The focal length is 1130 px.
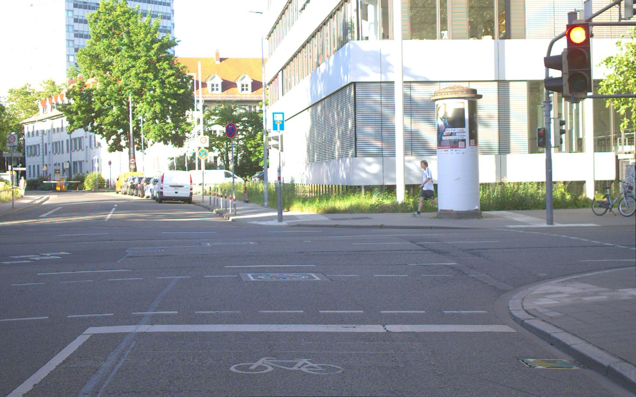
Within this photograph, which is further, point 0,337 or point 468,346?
point 0,337

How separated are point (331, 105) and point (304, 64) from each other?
549 inches

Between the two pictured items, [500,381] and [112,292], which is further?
[112,292]

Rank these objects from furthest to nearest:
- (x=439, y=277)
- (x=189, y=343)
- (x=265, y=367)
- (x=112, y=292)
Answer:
1. (x=439, y=277)
2. (x=112, y=292)
3. (x=189, y=343)
4. (x=265, y=367)

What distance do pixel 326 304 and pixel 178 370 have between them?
4748 mm

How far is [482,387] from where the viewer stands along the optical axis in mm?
8525

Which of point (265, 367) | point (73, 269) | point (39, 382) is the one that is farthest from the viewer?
point (73, 269)

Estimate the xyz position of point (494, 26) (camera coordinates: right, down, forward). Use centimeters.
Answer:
(828, -777, 5273)

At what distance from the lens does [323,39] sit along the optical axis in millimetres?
61837

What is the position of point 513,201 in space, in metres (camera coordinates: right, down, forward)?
(6.98, 0.25, 40.09)

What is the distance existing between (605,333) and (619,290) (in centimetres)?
390

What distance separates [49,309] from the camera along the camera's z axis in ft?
44.2

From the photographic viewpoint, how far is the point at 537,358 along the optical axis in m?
9.98

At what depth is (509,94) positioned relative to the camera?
47.7m

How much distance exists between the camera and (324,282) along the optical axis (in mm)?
16026

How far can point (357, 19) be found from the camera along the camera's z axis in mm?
49334

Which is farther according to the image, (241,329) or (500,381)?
(241,329)

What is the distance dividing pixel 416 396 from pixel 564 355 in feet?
8.25

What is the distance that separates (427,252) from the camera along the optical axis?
21329 mm

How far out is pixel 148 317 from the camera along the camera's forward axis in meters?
12.5

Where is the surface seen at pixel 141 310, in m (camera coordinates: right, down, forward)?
(-1.99, 1.31, 12.95)

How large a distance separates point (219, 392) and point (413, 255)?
41.2 ft

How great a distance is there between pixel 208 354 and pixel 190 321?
7.52 feet
